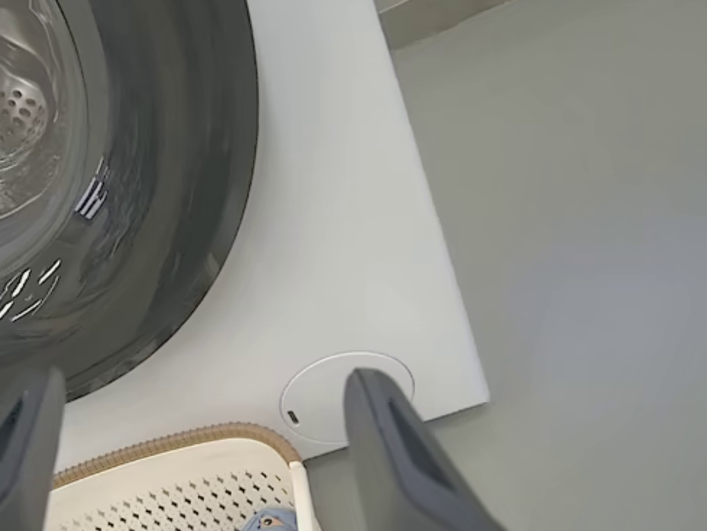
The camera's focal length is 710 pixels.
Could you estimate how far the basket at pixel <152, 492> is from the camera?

21.4 inches or so.

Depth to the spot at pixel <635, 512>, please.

The camera is 20.9 inches from the spot at pixel <635, 512>.

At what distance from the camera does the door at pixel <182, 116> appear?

That's 14.1 inches.

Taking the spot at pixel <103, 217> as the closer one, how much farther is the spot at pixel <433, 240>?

3.8 inches farther.

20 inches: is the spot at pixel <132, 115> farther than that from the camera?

No.

